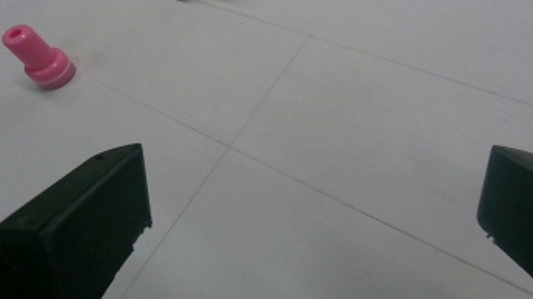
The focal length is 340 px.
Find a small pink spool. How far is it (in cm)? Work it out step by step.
Position in the image: (50, 65)
Edges: (24, 69), (48, 45)
Size in pixels = √((48 - 24)² + (69 - 45)²) = 34 px
True size ≈ 2.1 cm
Depth = focal length · true size / size in pixels = 340 · 2.1 / 34 = 21.0 cm
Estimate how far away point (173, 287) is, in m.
0.150
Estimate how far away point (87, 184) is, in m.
0.069
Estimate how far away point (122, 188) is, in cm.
7.9
